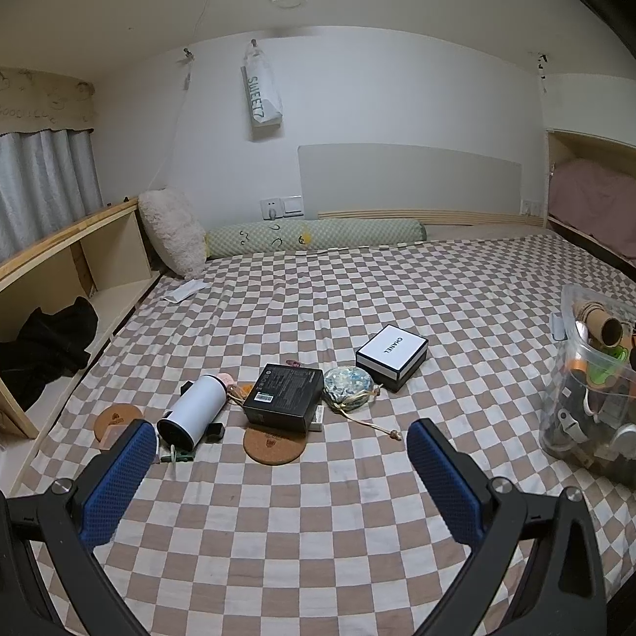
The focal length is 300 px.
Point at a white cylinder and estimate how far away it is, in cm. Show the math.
Pixel: (196, 409)
Edges: (177, 400), (209, 423)
Apparent span = sqrt((209 - 177)^2 + (423 - 400)^2) = 39 px
Physical span: about 6.0 cm
Depth = focal length * physical span / apparent span = 300 * 6.0 / 39 = 46.2 cm
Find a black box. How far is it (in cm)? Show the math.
Pixel: (283, 398)
Edges: (252, 390), (318, 402)
Apparent span = sqrt((318 - 252)^2 + (402 - 390)^2) = 67 px
Physical span: about 10.6 cm
Depth = focal length * physical span / apparent span = 300 * 10.6 / 67 = 47.5 cm
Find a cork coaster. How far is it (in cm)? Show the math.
Pixel: (280, 447)
Edges: (243, 444), (303, 451)
Apparent span = sqrt((303 - 243)^2 + (451 - 444)^2) = 60 px
Physical span: about 9.0 cm
Depth = focal length * physical span / apparent span = 300 * 9.0 / 60 = 45.0 cm
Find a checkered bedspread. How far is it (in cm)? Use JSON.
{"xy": [337, 539], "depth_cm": 29.4}
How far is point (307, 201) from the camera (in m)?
1.144
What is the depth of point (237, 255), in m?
1.117
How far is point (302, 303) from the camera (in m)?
0.789
